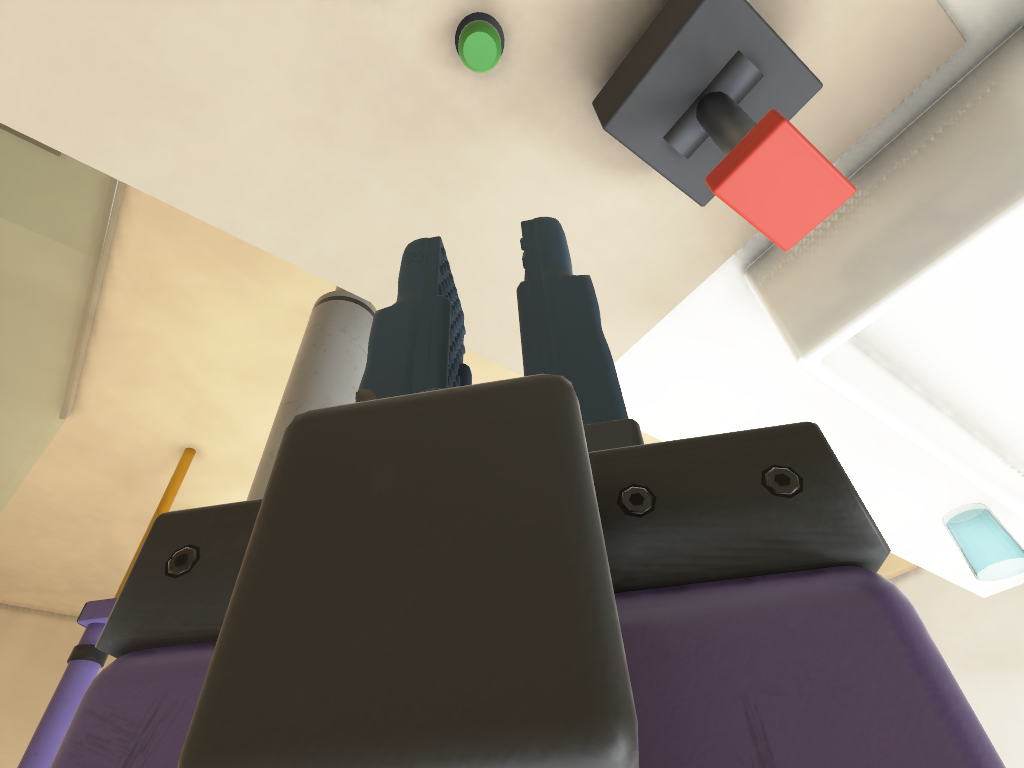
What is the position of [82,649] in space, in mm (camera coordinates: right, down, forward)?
(-489, 302, 628)

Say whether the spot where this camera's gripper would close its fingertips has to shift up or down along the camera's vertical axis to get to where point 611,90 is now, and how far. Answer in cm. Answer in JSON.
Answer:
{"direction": "up", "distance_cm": 14.6}

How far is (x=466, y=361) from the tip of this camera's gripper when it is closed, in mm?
1533

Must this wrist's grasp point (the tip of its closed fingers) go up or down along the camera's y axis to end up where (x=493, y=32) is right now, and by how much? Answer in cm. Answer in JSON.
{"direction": "up", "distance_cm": 17.5}

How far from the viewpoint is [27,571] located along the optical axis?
7.985 feet

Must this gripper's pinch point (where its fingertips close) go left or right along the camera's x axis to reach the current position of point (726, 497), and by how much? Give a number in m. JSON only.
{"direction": "right", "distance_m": 0.032}

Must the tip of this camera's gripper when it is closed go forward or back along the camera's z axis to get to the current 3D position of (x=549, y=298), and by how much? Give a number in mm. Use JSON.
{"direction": "back", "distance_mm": 38}

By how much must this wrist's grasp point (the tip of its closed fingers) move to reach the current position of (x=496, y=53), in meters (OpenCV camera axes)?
(-0.003, -0.166, 0.174)

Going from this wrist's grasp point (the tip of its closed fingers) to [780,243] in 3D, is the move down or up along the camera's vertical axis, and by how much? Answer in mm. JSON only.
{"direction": "up", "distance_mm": 35}

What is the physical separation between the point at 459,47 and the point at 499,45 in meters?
0.024

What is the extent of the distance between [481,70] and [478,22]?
25mm

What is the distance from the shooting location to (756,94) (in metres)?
0.314

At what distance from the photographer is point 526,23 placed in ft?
1.110

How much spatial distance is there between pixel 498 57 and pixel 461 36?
0.024m

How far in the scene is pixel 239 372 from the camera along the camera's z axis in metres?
1.669

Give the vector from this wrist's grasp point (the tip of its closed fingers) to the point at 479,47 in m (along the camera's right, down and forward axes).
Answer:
(-0.013, -0.168, 0.172)

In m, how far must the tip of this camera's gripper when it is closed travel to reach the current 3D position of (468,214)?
0.289

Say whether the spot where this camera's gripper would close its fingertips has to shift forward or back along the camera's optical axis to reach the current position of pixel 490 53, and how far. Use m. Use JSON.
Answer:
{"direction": "forward", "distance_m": 0.174}

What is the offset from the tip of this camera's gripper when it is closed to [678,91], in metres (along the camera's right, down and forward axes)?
(0.100, -0.133, 0.156)

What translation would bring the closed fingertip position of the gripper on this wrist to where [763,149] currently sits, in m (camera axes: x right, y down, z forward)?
(0.110, -0.065, 0.073)
